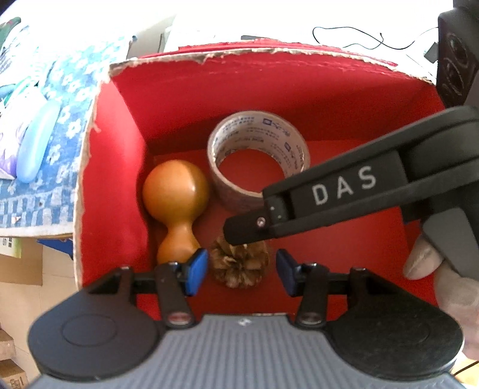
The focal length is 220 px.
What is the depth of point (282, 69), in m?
0.139
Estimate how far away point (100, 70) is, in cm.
28.3
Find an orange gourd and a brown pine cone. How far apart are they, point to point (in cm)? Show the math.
Orange gourd: at (175, 203), depth ≈ 16.0 cm
Brown pine cone: at (239, 266), depth ≈ 15.8 cm
Difference across the image ≈ 6.7 cm
Depth difference = 16.0 - 15.8 = 0.2 cm
Distance = √(difference across the image² + depth difference²) = √(6.7² + 0.2²) = 6.7 cm
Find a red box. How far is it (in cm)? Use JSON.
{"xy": [126, 168], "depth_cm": 14.0}
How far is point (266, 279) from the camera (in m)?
0.193
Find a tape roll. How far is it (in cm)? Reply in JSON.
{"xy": [257, 156], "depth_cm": 23.3}
